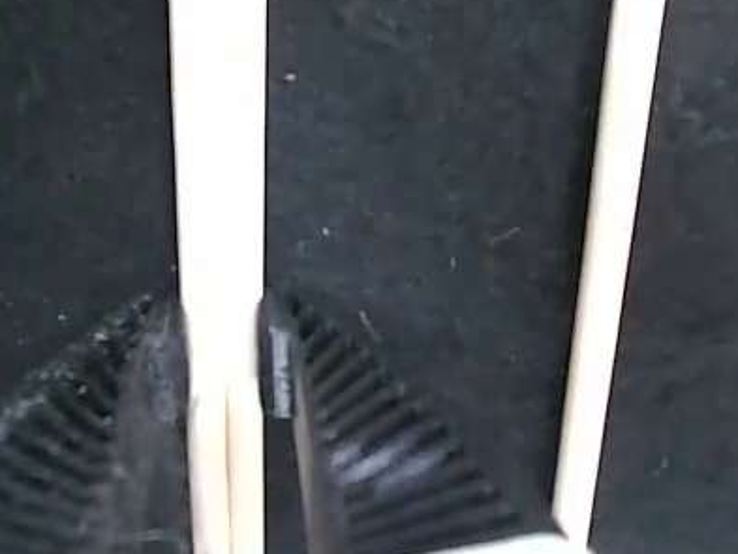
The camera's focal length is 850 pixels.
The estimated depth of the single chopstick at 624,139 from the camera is 121 mm.
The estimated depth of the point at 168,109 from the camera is 110 mm.
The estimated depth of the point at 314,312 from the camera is 124 mm.
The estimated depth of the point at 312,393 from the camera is 109 mm.
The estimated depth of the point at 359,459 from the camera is 100 mm.
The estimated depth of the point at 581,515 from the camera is 150 mm.
